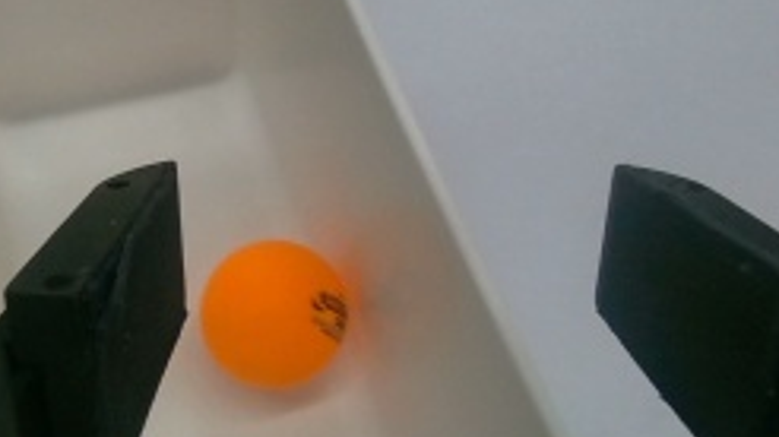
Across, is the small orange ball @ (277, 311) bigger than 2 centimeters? Yes
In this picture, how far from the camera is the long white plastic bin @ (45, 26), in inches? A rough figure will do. Close to 8 inches.
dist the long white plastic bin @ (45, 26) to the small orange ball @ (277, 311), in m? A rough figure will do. I'd say 0.11 meters.
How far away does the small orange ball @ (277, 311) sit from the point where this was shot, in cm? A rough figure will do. About 19 centimeters.
